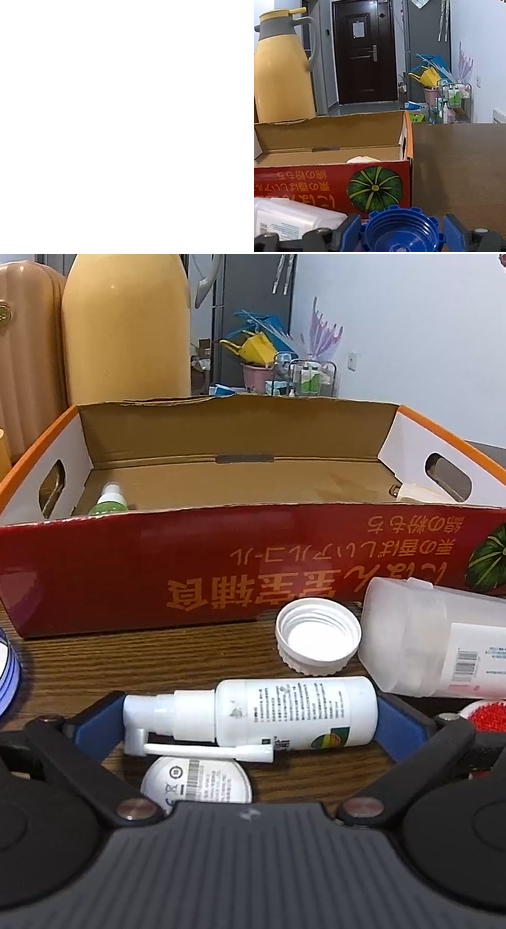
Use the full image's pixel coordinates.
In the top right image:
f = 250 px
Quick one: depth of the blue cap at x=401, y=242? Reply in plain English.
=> It's about 0.13 m away.
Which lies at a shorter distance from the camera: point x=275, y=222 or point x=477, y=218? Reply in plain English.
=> Point x=275, y=222.
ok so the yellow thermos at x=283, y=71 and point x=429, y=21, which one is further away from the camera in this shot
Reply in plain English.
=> I think point x=429, y=21.
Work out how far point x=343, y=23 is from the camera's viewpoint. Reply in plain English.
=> It's about 4.51 m away.
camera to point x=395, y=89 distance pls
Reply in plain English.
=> 4.70 m.
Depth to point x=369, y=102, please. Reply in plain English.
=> Close to 4.83 m.
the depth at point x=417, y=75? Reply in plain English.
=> Estimated at 2.84 m.
